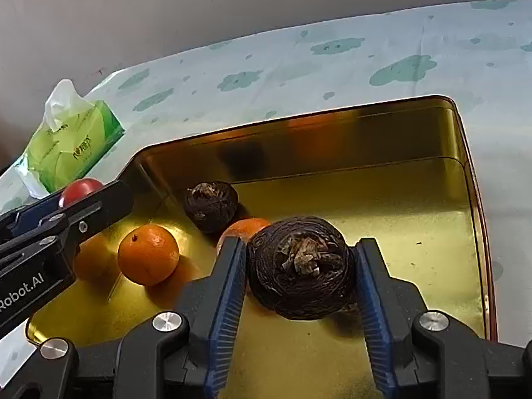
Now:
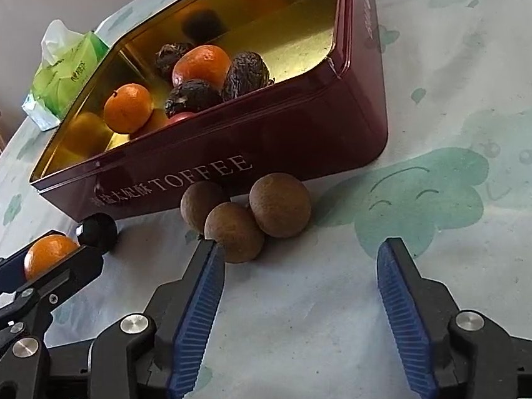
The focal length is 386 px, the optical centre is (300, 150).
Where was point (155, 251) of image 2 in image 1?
out of view
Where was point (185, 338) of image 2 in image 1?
on the gripper
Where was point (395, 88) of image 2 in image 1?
hidden
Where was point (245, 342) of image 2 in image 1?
out of view
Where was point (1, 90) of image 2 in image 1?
out of view
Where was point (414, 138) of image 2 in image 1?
out of view
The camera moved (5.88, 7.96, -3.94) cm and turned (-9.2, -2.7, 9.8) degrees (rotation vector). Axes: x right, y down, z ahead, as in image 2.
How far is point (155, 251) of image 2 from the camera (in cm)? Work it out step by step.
Same point in image 1: out of view, so can't triangulate
Depth ~ 19.0 cm
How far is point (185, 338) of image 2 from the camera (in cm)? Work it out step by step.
Same point in image 1: it moves with the camera, so can't triangulate
Depth ~ 7.7 cm
